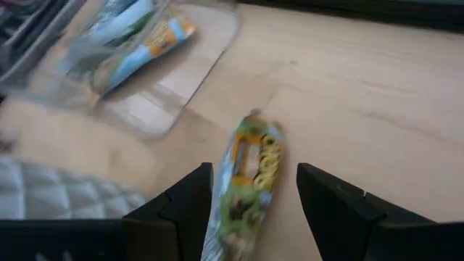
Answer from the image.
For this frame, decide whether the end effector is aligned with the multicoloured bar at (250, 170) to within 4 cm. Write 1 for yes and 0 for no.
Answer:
1
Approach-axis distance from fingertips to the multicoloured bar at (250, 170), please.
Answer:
Something like 2.7 cm.
